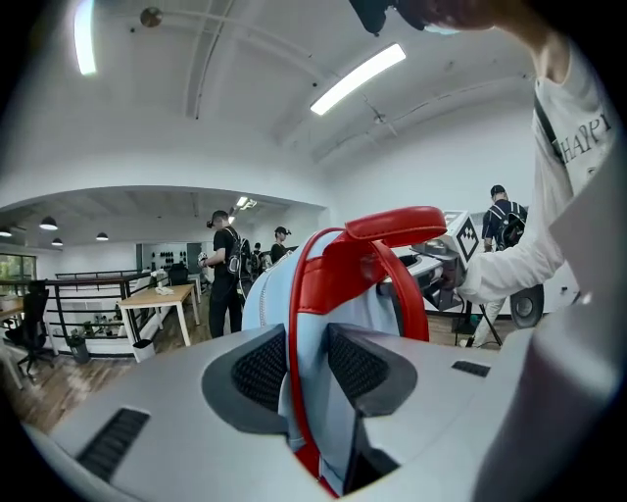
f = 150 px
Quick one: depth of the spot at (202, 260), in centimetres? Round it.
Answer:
about 141 cm
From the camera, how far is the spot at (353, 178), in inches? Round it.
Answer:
about 109 in
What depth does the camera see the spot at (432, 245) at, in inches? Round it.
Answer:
about 7 in
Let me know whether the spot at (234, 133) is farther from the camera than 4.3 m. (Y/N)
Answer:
N
